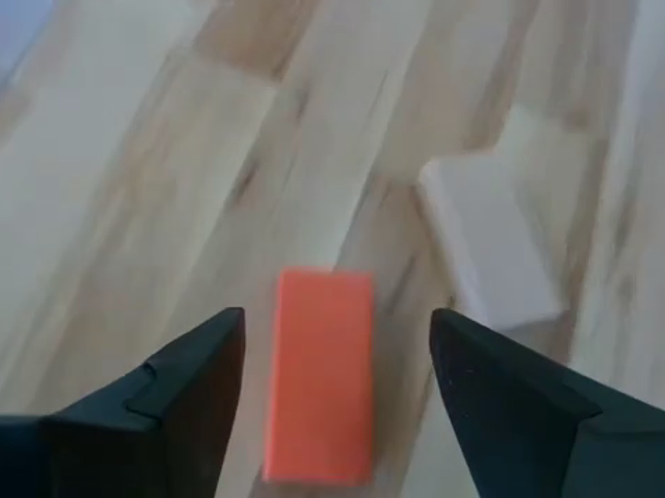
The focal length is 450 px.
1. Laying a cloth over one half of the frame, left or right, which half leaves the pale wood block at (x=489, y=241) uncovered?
left
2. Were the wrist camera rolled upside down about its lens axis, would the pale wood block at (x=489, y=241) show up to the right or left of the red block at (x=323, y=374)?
left
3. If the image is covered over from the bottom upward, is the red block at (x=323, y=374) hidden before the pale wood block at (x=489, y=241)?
yes
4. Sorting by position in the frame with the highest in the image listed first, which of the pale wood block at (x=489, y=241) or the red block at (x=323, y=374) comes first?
the pale wood block
